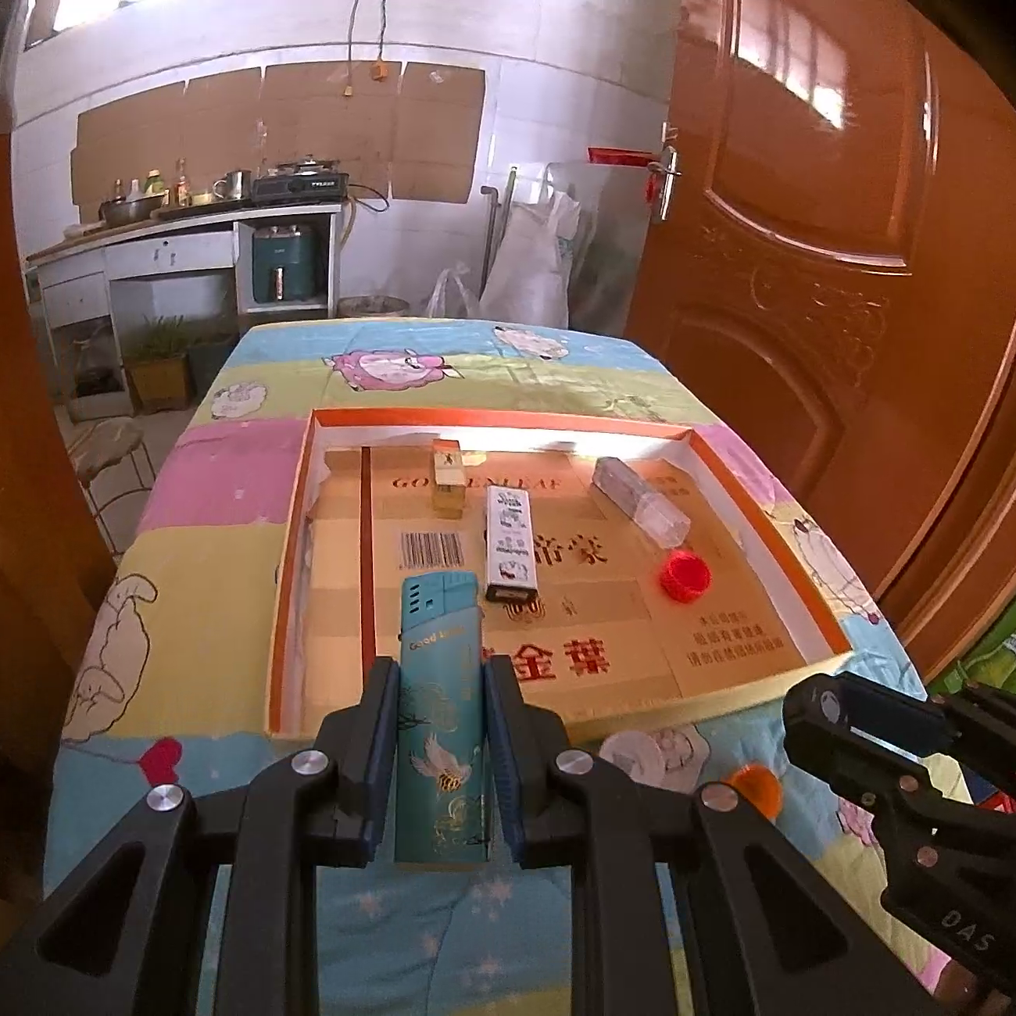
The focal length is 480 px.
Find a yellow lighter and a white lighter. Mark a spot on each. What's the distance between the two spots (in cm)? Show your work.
Yellow lighter: pixel (451, 477), depth ≈ 27.8 cm
White lighter: pixel (509, 544), depth ≈ 24.9 cm
Difference in the image plane ≈ 4.9 cm
Depth difference = 27.8 - 24.9 = 2.9 cm
Total distance = √(difference in the image plane² + depth difference²) = √(4.9² + 2.9²) = 5.7 cm
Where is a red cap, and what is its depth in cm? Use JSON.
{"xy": [685, 575], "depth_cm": 25.7}
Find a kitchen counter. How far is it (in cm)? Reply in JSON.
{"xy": [191, 223], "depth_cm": 110.4}
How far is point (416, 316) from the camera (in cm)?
172.8
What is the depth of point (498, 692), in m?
0.105
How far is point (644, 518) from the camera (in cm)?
28.6
